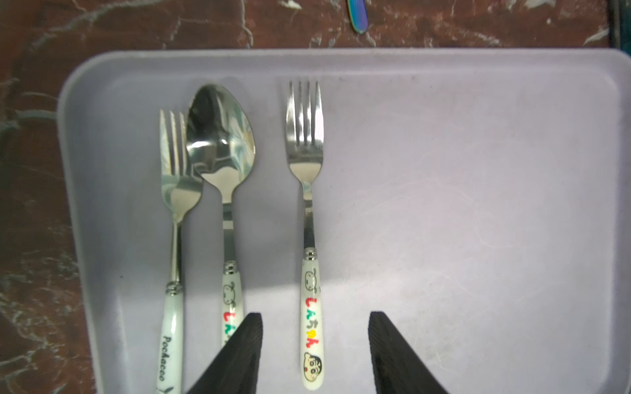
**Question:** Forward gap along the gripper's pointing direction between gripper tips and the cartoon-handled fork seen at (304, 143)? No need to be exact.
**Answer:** 8 cm

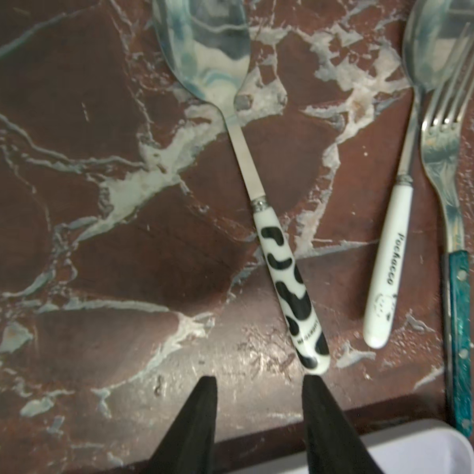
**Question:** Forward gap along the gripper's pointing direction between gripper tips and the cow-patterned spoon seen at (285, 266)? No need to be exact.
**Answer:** 4 cm

